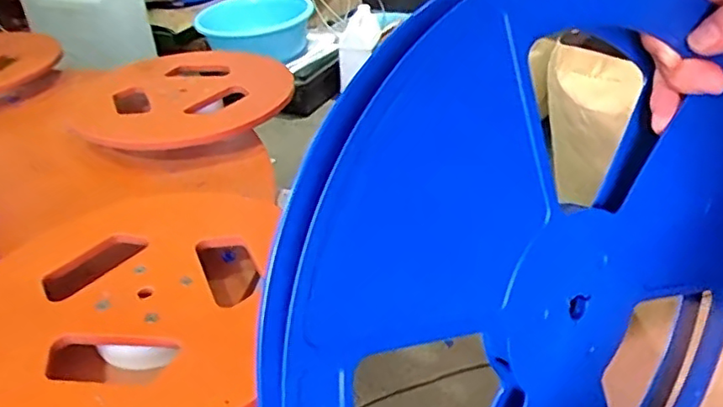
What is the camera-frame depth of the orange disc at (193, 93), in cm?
79.0
